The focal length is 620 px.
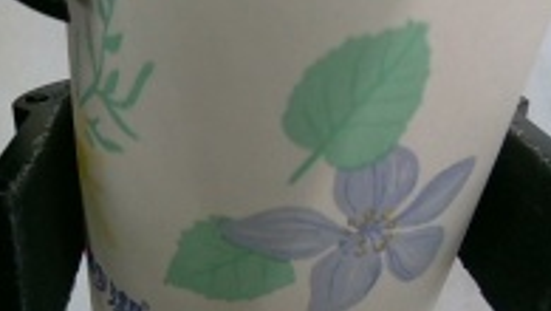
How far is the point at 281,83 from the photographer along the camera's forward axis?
0.061 m

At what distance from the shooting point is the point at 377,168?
0.068 metres

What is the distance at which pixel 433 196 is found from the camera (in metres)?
0.075

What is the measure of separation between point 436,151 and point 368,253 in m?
0.015

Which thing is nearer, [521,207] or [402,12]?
[402,12]

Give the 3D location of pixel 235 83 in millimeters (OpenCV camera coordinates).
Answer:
(-4, -7, 61)

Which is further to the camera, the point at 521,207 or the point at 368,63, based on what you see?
the point at 521,207

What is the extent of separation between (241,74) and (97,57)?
0.018 m

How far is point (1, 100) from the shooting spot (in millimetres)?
180

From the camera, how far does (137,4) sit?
0.196 feet

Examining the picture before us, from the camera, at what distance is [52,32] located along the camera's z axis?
0.192 metres

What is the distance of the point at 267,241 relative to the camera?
72mm

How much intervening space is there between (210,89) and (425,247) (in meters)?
0.036

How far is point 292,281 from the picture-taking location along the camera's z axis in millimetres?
75

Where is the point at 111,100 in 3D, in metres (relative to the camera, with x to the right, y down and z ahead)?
(-0.018, -0.006, 0.068)

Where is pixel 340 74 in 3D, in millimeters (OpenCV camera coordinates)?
(6, -8, 61)

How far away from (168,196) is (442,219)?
3.4cm

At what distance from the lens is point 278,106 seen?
6.2 cm
